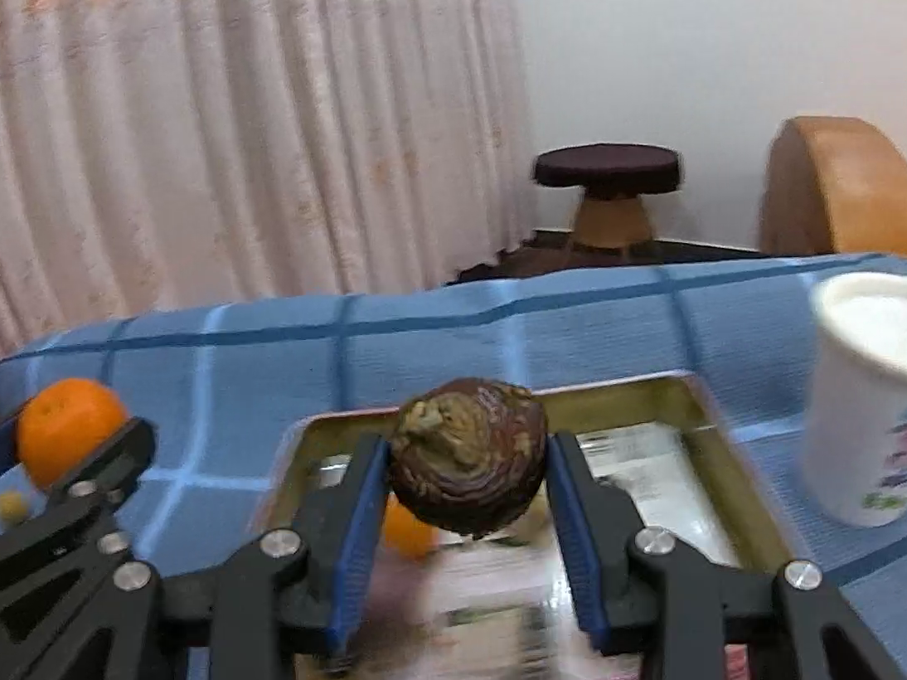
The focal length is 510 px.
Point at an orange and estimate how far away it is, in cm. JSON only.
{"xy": [75, 415], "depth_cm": 12.6}
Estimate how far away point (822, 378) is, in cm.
18.2
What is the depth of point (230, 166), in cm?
117.7
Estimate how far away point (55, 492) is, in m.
0.10
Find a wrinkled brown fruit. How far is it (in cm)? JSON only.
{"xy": [467, 445], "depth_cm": 10.7}
